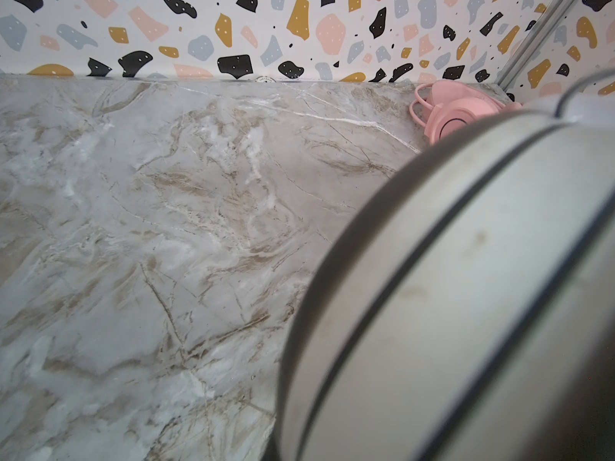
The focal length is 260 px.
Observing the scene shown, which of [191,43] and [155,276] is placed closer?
[155,276]

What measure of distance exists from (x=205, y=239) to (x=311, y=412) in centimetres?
25.8

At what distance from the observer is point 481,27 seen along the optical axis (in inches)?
21.55

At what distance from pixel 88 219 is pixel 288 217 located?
211mm

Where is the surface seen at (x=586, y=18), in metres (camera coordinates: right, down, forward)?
(0.569, -0.404, 0.519)

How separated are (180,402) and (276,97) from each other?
0.420 m

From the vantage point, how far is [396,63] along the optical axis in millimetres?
554

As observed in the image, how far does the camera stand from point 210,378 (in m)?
0.231

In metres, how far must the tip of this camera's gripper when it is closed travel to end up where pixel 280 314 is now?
0.182

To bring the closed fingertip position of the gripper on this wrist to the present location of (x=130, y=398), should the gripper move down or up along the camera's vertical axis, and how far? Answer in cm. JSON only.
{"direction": "down", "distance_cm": 7.5}

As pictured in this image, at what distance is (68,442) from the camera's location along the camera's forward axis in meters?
0.197

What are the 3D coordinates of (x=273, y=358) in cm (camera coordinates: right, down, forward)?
(-3.2, 11.6, 24.7)

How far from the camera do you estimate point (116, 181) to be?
31.6cm

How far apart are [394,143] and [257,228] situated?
0.282m

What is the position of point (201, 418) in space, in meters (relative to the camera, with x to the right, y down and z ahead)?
(-0.088, 0.148, 0.215)

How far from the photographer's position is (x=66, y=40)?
1.257ft

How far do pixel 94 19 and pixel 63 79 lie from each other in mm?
87

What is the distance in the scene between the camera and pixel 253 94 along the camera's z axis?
44.2cm

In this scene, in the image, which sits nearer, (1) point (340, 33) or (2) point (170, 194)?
(2) point (170, 194)

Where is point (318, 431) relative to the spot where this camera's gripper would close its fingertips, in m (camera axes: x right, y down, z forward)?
(-0.001, -0.008, -0.029)

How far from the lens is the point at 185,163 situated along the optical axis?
346mm

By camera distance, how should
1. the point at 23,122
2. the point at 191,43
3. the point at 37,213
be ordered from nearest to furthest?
the point at 37,213, the point at 23,122, the point at 191,43

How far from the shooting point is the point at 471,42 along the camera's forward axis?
567 mm

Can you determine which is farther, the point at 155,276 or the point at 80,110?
the point at 80,110

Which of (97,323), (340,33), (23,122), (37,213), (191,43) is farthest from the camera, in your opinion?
(340,33)

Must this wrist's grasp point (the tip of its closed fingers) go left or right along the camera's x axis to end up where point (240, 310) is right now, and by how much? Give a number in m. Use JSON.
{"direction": "left", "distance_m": 0.072}

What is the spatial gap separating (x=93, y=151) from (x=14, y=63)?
19.5 cm
